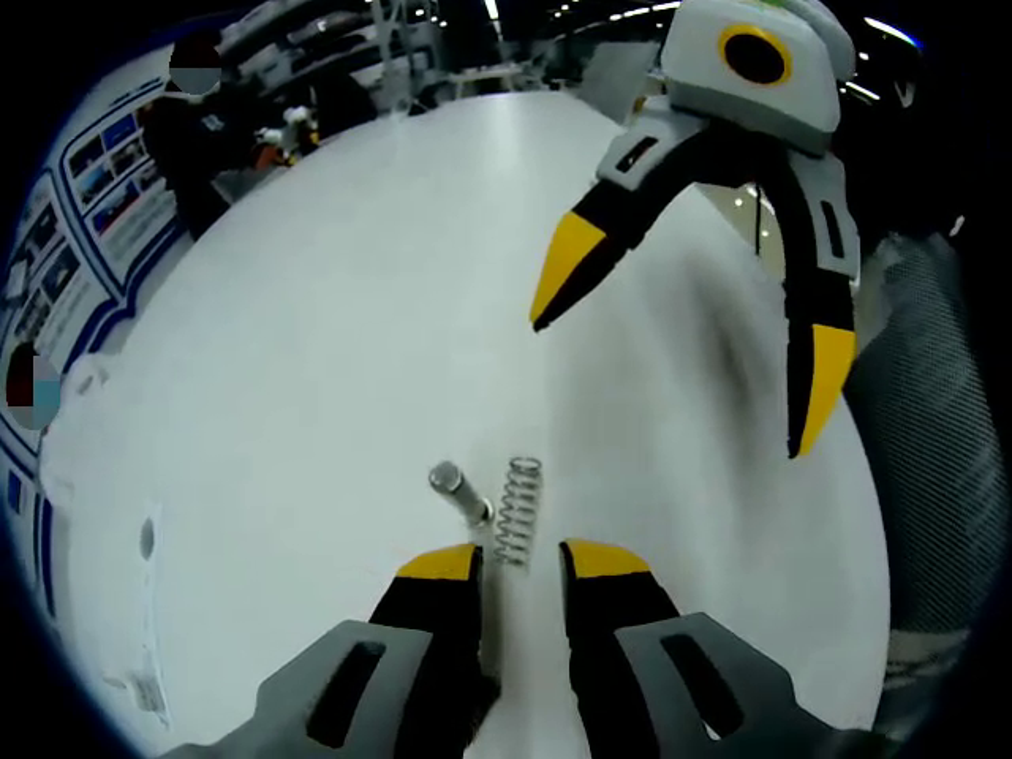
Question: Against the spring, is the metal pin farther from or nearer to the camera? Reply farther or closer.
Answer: closer

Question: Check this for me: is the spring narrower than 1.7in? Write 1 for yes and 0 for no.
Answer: 1

